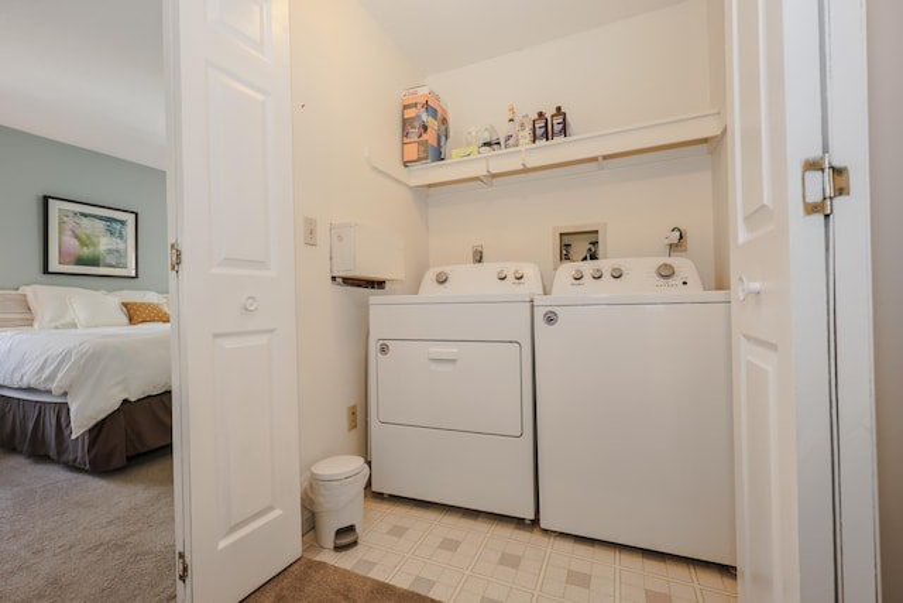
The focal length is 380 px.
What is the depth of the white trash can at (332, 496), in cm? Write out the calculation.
Opposite edges: (342, 454), (329, 549)
Actual size ~ 34.8 cm
Size in pixels = sqrt((342 - 329)**2 + (549 - 454)**2) = 96 px
Depth = focal length * actual size / size in pixels = 380 * 34.8 / 96 = 137.7 cm
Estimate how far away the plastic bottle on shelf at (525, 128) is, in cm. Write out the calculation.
Opposite edges: (524, 114), (525, 146)
Actual size ~ 16.8 cm
Size in pixels = sqrt((525 - 524)**2 + (146 - 114)**2) = 32 px
Depth = focal length * actual size / size in pixels = 380 * 16.8 / 32 = 199.5 cm
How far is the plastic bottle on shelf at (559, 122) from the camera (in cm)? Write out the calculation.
Opposite edges: (557, 105), (559, 138)
Actual size ~ 16.9 cm
Size in pixels = sqrt((559 - 557)**2 + (138 - 105)**2) = 33 px
Depth = focal length * actual size / size in pixels = 380 * 16.9 / 33 = 194.6 cm
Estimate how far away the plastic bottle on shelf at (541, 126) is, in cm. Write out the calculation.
Opposite edges: (539, 111), (541, 141)
Actual size ~ 15.9 cm
Size in pixels = sqrt((541 - 539)**2 + (141 - 111)**2) = 30 px
Depth = focal length * actual size / size in pixels = 380 * 15.9 / 30 = 201.4 cm
